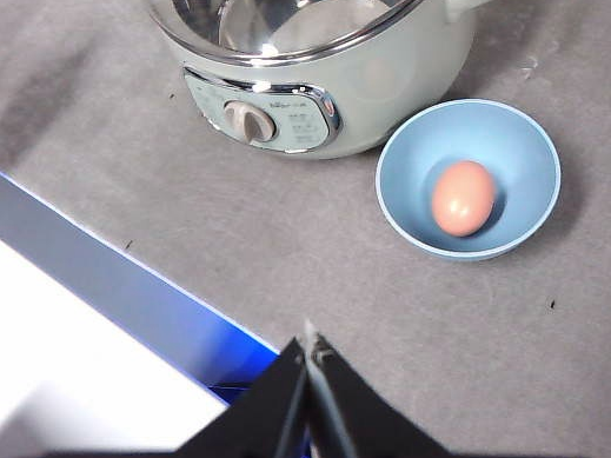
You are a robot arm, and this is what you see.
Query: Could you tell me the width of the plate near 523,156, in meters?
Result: About 0.12 m
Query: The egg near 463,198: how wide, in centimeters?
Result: About 4 cm
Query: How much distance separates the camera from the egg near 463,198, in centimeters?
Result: About 37 cm
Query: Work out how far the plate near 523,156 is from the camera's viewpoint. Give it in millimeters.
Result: About 383 mm
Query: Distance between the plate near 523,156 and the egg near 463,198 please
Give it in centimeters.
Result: About 6 cm
